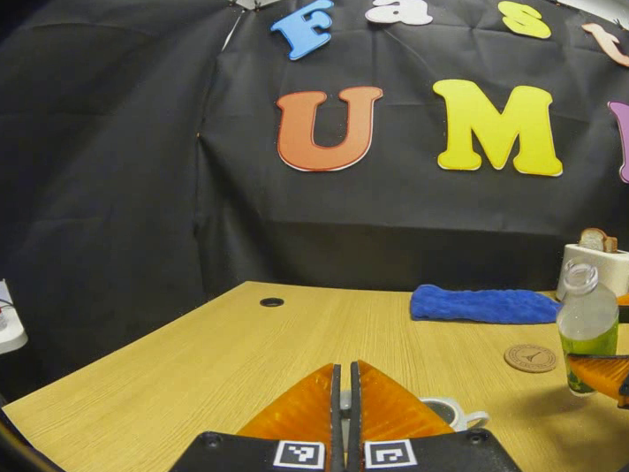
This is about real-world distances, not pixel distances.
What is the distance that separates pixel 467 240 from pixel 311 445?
65.2 centimetres

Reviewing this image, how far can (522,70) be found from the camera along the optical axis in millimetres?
497

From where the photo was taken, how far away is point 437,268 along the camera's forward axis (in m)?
0.638

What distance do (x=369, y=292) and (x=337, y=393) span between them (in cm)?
60.0

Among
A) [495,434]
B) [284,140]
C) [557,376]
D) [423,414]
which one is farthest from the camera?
[284,140]

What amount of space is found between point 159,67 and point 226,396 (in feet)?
3.231

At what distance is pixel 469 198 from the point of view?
0.595 meters

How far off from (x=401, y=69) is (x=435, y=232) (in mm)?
545

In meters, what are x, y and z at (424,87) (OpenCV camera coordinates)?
(0.284, -0.464, 0.629)

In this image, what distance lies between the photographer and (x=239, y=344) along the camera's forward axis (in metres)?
0.405

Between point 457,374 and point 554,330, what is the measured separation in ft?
0.833

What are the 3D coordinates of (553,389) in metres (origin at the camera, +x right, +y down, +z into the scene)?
(0.286, 0.210, 0.198)

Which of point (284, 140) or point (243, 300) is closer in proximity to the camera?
point (243, 300)

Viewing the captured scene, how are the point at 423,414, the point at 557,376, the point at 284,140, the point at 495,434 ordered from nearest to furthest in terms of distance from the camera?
1. the point at 423,414
2. the point at 495,434
3. the point at 557,376
4. the point at 284,140

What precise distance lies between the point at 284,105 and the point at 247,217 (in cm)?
40.2

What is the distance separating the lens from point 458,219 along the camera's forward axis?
603 millimetres

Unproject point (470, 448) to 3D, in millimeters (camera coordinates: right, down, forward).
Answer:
(44, 71, 50)

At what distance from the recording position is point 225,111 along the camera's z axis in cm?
80.6

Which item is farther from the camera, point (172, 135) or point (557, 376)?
point (172, 135)

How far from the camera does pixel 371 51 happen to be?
0.691 m

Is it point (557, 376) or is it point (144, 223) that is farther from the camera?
point (144, 223)

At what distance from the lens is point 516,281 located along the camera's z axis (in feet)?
1.866

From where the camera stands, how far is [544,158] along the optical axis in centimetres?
50.6
